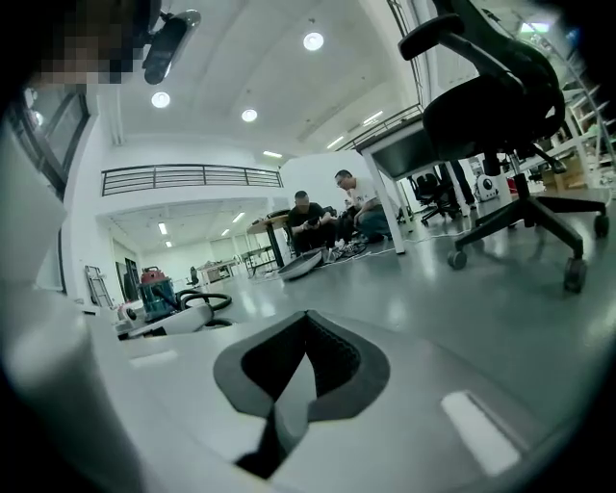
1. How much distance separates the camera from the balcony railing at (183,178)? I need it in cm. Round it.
322 centimetres
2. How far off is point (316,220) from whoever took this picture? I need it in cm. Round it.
156 centimetres
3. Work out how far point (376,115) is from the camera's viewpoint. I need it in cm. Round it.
565 centimetres
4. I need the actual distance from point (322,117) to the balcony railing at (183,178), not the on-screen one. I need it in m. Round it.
6.46 metres
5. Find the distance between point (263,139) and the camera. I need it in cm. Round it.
568 centimetres
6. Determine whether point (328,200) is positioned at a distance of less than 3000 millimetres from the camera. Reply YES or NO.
NO
